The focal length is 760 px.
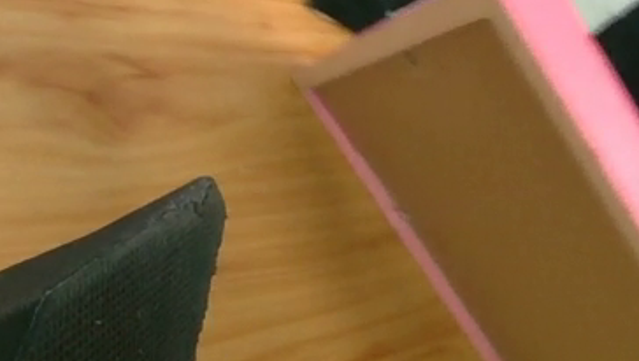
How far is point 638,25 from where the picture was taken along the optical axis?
1.804 feet

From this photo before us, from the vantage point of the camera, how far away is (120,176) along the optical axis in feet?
1.470

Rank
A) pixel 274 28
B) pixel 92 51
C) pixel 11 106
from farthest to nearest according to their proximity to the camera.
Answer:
pixel 274 28
pixel 92 51
pixel 11 106

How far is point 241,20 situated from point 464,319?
0.273m

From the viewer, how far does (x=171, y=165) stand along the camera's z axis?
469 mm

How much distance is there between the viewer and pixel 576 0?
1.802ft

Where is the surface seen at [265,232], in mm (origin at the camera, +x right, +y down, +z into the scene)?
(-31, 31, 497)

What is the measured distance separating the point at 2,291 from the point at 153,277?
1.12 inches

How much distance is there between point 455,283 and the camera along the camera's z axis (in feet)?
1.779

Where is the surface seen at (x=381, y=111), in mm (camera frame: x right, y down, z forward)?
(37, -40, 438)

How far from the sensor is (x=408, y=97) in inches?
15.08

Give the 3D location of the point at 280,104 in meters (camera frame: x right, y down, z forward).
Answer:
(-0.026, -0.053, 0.533)

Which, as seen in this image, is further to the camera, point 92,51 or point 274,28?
point 274,28

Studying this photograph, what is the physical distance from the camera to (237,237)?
483mm

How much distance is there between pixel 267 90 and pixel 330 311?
15.4 cm

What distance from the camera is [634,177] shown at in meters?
0.241

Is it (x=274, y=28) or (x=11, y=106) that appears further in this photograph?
(x=274, y=28)

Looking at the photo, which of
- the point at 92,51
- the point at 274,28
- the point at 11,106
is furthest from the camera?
the point at 274,28

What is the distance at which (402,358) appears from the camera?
537mm

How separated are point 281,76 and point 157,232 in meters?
0.425

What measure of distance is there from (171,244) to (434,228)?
1.270 feet

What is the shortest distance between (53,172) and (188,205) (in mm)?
312
